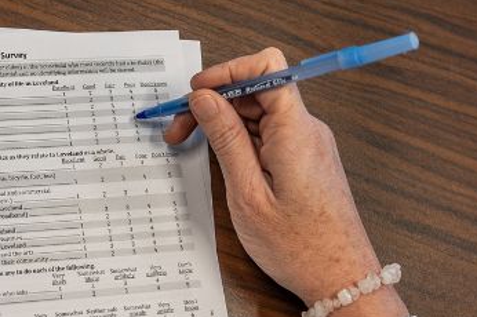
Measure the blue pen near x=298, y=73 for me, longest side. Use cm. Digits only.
15.1
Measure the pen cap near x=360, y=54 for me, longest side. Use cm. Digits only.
6.2
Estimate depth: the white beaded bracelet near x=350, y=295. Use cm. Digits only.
66.3
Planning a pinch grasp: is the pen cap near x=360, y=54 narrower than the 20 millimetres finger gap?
Yes
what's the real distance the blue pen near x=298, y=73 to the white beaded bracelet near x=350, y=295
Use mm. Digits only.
123
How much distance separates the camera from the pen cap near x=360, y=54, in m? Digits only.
0.625
